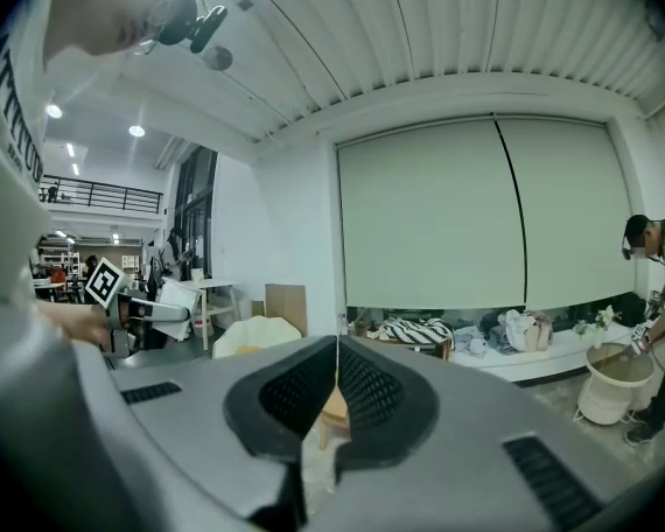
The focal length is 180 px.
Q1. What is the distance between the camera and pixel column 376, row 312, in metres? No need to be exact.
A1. 2.3

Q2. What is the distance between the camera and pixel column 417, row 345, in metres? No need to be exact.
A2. 1.1

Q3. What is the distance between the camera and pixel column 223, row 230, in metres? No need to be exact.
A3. 2.6

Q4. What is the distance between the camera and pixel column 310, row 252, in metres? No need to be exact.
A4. 1.8

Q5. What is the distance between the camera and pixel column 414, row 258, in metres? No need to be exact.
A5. 1.5

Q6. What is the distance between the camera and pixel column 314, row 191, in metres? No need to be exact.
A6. 1.8

